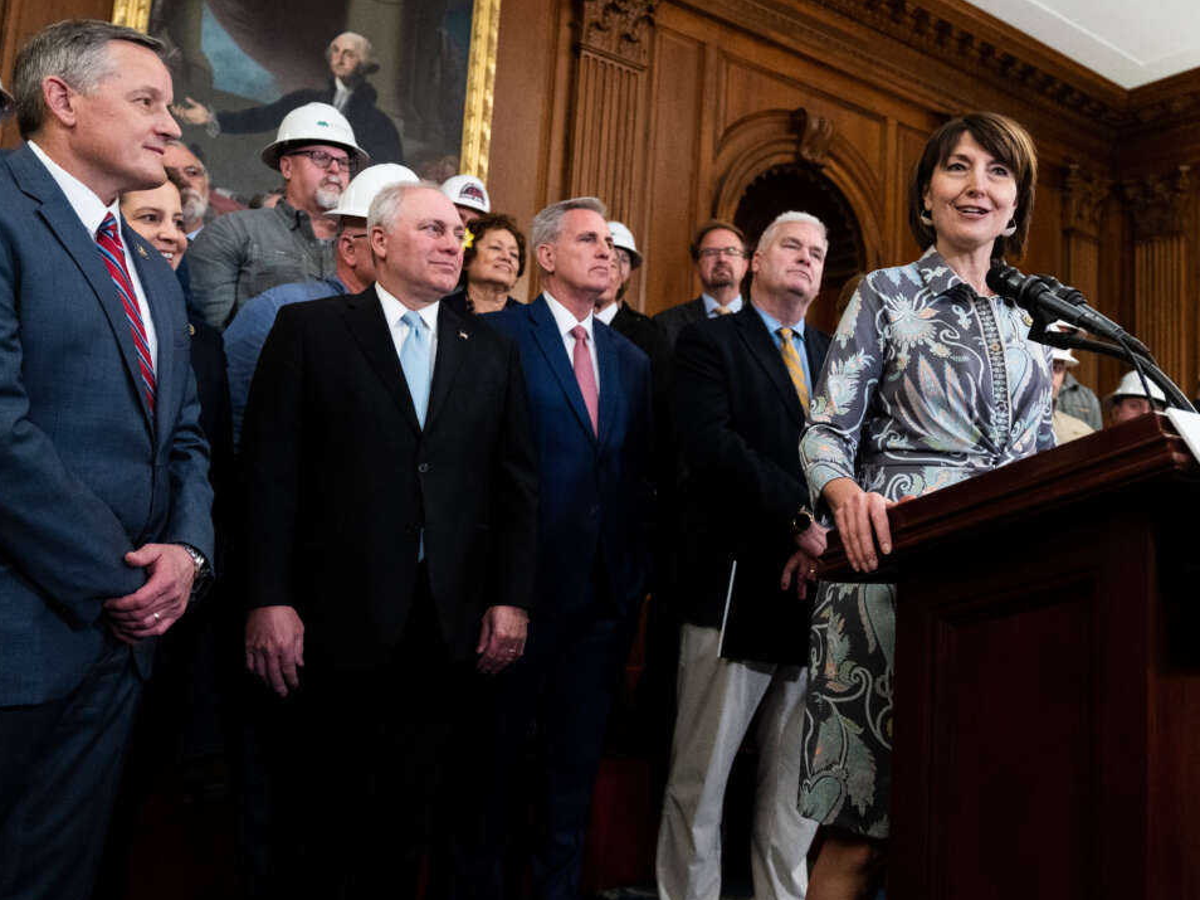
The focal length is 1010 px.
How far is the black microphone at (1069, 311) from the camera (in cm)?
110.3
